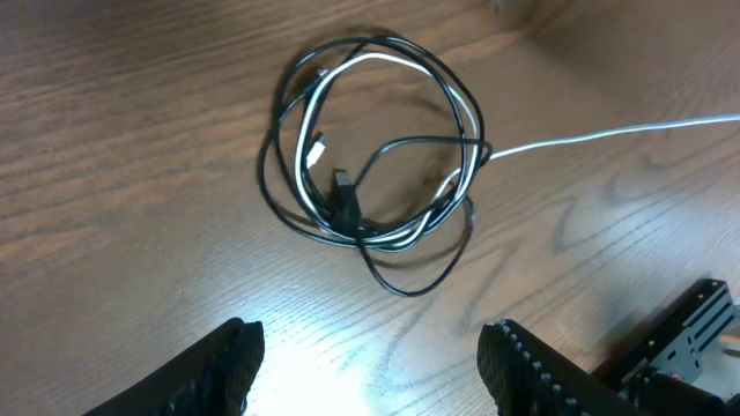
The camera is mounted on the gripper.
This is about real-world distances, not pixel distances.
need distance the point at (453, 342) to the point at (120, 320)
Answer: Roughly 279 mm in a straight line.
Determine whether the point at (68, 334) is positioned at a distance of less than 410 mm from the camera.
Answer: Yep
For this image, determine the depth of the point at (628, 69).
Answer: The depth is 441 mm.
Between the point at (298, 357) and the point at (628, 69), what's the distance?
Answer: That's roughly 483 mm.
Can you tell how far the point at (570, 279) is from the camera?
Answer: The point at (570, 279) sits about 416 mm away.
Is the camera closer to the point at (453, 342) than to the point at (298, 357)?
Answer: Nope
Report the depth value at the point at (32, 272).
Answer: Looks like 243 mm.
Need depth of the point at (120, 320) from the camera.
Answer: The camera is 261 mm from the point at (120, 320).
